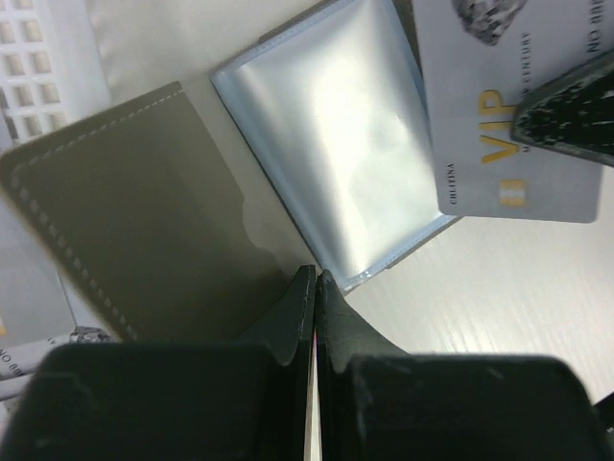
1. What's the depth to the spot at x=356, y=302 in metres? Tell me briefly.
Somewhere near 0.168 metres.
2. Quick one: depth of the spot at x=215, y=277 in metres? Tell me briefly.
I'd estimate 0.110 metres.
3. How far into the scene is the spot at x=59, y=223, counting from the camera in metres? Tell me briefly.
Estimated at 0.078 metres.
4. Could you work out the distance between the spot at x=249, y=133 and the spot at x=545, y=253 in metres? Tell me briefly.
approx 0.154 metres
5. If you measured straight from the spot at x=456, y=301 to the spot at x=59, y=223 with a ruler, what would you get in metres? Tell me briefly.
The distance is about 0.162 metres.
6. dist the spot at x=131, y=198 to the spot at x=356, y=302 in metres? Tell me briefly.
approx 0.107 metres
